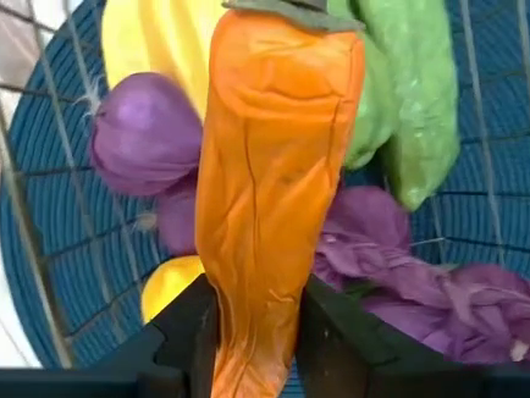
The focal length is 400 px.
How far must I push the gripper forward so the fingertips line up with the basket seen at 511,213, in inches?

5.3 inches from the fingertips.

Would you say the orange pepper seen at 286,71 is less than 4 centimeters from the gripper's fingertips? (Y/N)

N.

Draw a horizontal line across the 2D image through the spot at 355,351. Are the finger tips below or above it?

In the 2D image, the finger tips are above the spot at 355,351.

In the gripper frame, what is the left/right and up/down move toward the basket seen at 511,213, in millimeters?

You'd move 174 millimeters to the right and 24 millimeters down.

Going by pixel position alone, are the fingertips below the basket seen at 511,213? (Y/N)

Y.

